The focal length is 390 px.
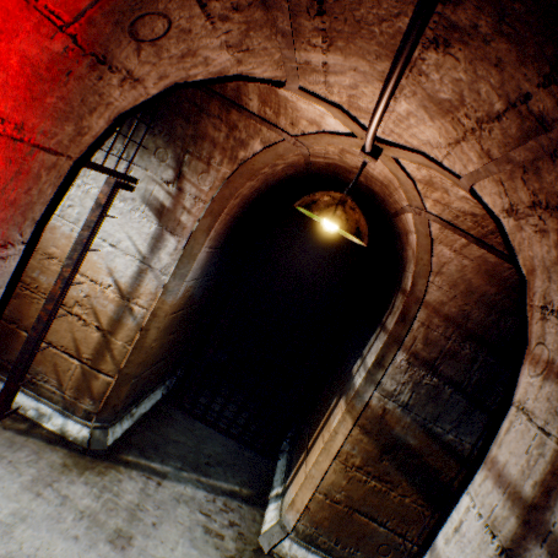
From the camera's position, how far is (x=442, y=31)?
1.03 meters

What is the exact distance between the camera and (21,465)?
2979mm

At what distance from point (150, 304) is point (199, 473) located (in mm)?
1711

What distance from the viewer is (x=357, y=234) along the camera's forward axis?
2.06 meters

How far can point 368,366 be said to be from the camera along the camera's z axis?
10.9 feet

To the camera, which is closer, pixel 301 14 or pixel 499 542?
pixel 499 542

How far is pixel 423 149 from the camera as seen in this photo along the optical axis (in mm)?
1817

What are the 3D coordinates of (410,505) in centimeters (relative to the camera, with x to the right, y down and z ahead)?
(110, 188, 319)

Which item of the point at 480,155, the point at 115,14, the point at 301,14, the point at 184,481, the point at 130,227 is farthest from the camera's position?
the point at 184,481

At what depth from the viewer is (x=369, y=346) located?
3.60 metres

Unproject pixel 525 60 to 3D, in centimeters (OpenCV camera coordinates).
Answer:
(60, -53, 91)

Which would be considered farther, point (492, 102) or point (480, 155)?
point (480, 155)

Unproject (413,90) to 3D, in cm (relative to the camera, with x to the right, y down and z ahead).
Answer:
(50, -69, 140)

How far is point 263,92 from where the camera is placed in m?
2.40

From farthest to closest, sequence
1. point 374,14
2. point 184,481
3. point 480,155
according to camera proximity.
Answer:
point 184,481 → point 480,155 → point 374,14

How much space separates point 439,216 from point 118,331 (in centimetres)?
266

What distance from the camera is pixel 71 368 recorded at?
342cm

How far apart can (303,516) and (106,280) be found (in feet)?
8.44

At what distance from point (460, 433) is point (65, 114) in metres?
3.32

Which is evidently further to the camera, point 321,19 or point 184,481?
point 184,481

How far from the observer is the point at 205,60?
136cm

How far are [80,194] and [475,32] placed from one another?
10.3 ft

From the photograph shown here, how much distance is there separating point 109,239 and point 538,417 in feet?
10.3
